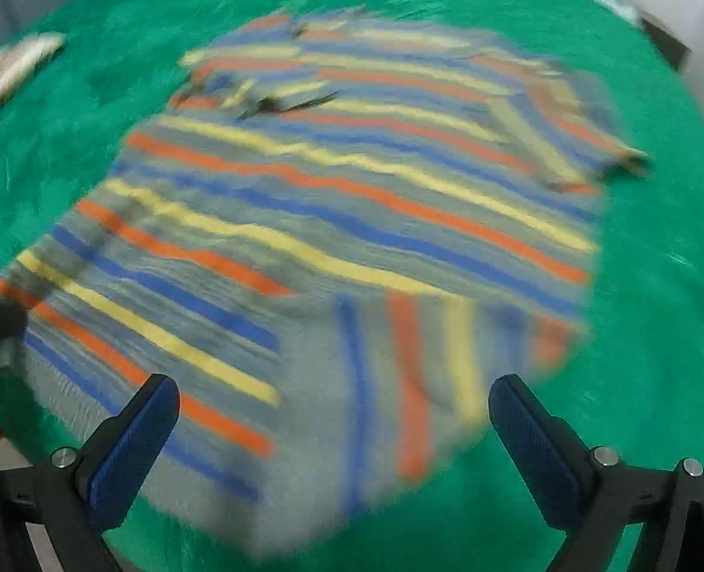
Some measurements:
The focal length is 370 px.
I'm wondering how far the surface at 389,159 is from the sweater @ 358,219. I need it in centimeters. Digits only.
5.7
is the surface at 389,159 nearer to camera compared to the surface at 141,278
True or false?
false
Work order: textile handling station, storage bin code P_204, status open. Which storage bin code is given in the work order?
P_204
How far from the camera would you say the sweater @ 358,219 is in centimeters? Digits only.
21.4
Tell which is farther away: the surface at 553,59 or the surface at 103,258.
surface at 553,59
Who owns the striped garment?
The photo doesn't show who owns it, so I can't tell.
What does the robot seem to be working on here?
Folding or spreading out a garment
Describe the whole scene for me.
A grey knitted garment with blue, orange and yellow stripes lies on a bright green surface, with part of it folded over near the front. Two dark gripper fingers reach in from the bottom corners. Parts of the picture are blurred, and a few other items are only partly visible at the edges.
